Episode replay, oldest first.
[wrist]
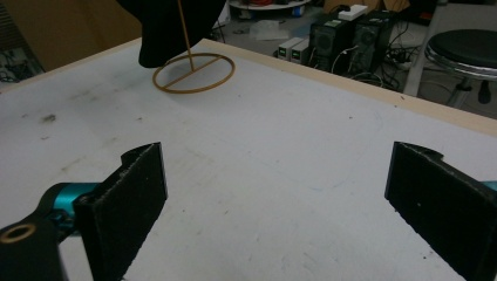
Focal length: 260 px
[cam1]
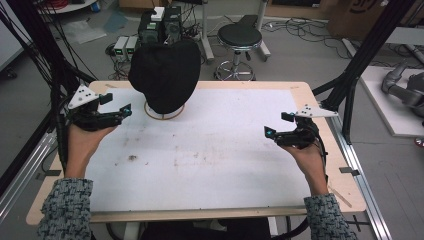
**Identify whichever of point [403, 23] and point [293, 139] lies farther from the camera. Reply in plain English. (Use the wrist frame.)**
Of point [403, 23] and point [293, 139], the camera is farther from point [403, 23].

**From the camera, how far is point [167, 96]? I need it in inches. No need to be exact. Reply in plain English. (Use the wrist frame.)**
The z-distance from the camera to point [167, 96] is 17 inches.

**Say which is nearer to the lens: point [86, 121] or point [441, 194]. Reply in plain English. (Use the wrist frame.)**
Of point [86, 121] and point [441, 194], the camera is closer to point [441, 194].

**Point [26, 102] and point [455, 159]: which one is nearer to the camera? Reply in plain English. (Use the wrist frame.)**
From the camera's viewpoint, the closer of point [26, 102] and point [455, 159] is point [455, 159].

